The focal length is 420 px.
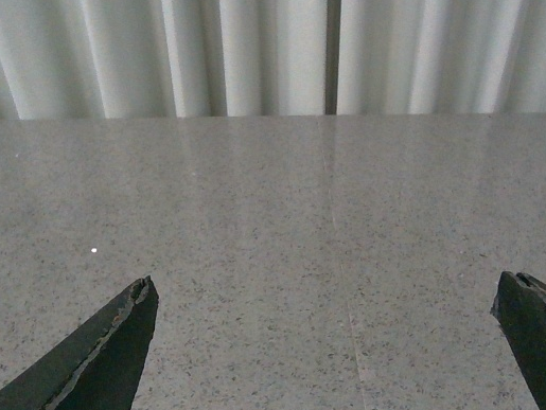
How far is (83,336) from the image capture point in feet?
0.25

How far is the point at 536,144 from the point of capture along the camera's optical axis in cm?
55.4

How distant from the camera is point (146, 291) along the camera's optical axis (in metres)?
0.10

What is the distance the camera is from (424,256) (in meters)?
0.36

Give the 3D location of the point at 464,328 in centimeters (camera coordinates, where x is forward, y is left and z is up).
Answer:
(29.2, -13.4, -8.6)

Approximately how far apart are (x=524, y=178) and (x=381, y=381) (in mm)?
338

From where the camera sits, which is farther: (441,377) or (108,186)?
(108,186)

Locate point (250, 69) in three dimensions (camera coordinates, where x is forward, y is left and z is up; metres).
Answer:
(0.659, 0.035, 0.214)

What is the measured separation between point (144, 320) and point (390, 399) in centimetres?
20.5

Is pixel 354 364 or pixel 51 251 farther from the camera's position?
pixel 51 251

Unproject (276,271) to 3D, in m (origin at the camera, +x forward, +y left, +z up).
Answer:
(0.350, -0.003, -0.055)

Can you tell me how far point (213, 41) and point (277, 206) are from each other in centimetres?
34.9

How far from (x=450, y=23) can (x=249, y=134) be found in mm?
339

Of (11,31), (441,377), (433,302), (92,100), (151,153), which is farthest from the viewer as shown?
(92,100)

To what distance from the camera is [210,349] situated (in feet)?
0.94

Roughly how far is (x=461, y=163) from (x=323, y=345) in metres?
0.33

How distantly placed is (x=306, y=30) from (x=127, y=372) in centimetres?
61.6

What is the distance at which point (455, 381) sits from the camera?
25.8cm

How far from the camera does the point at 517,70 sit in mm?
664

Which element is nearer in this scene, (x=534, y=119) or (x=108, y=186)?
(x=108, y=186)

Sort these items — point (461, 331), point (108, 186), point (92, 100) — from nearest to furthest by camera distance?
1. point (461, 331)
2. point (108, 186)
3. point (92, 100)

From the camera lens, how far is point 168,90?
2.317 feet

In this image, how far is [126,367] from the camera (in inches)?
3.36
